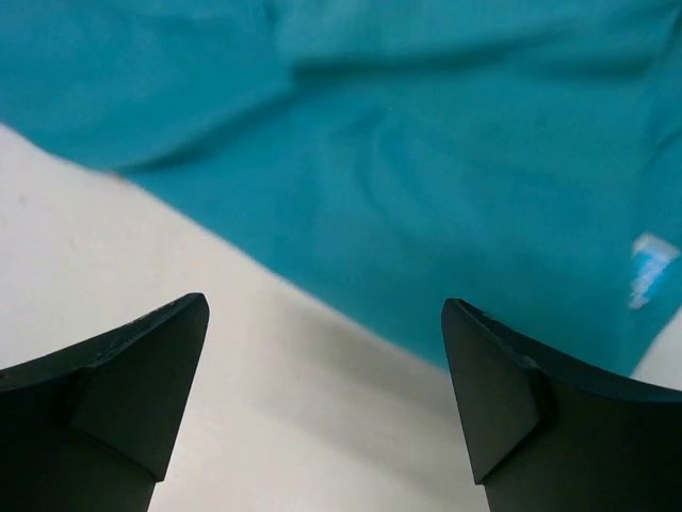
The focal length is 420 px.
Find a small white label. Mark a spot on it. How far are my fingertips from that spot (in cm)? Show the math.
Where the fingertips would meet: at (323, 309), depth: about 14.9 cm
Small white label: at (650, 267), depth: about 17.0 cm
Ahead = object depth - fingertip depth = 17.0 - 14.9 = 2.1 cm
Right of the fingertips: about 13.4 cm
Down from the fingertips: about -1.5 cm
Total distance = sqrt(ahead^2 + right^2 + down^2) = sqrt(2.1^2 + 13.4^2 + (-1.5)^2) = 13.6 cm
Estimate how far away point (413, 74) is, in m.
0.190
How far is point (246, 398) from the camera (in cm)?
25.4
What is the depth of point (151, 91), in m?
0.241
